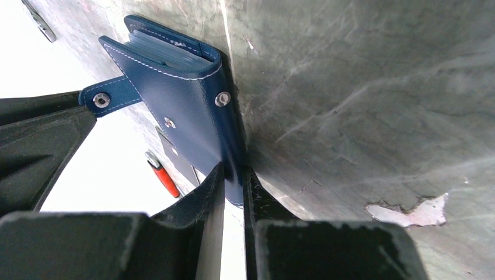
- required lateral move for the card holder seen at (179, 91): Left
